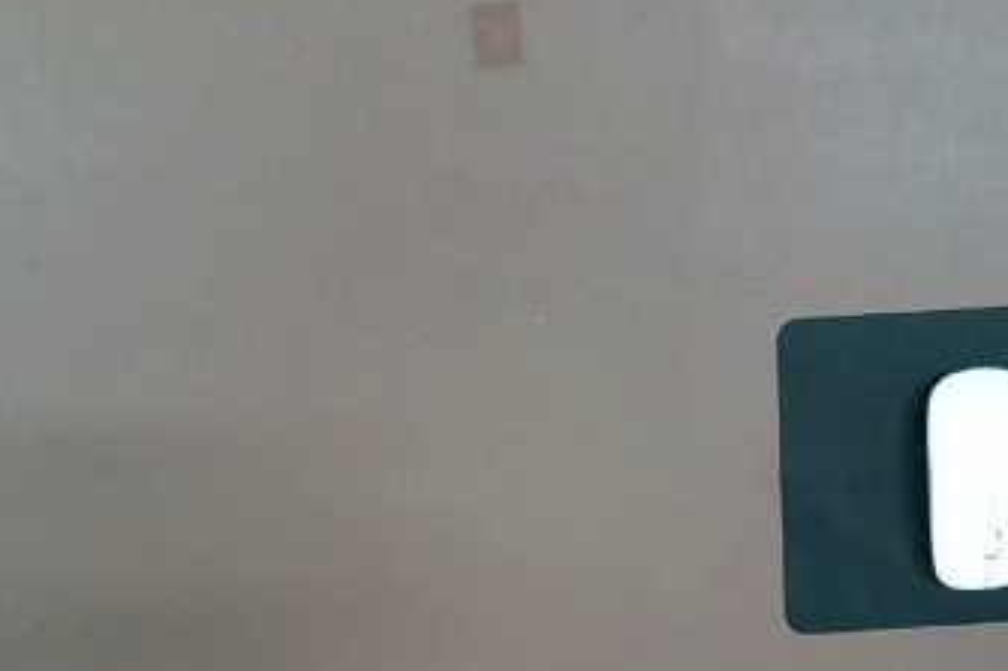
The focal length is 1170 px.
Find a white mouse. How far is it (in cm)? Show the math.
Position in the image: (985, 413)
Edges: (988, 368), (988, 588)
Apparent size = 588 - 368 = 220 px
Real size ≈ 10.9 cm
Depth = focal length · real size / apparent size = 1170 · 10.9 / 220 = 58.0 cm
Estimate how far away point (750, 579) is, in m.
0.596
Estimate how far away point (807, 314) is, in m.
0.572
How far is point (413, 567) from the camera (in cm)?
59.4
